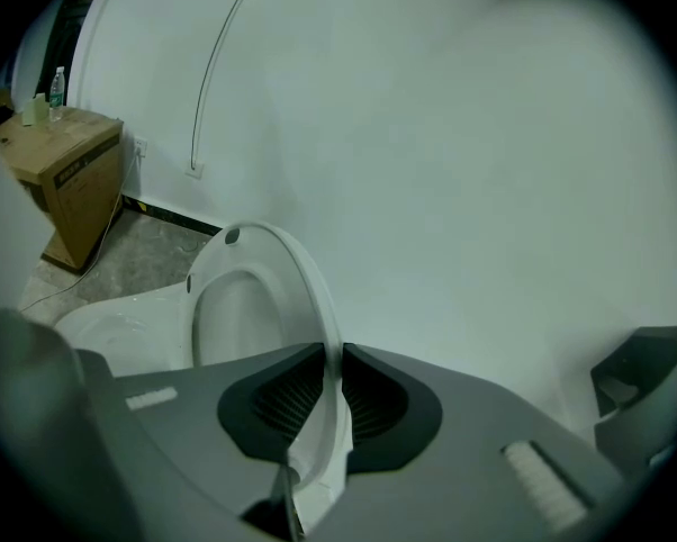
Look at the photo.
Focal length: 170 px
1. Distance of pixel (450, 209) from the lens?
0.271 m.
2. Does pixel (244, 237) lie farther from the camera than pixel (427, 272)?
No.
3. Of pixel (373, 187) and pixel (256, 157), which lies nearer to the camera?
Pixel (373, 187).
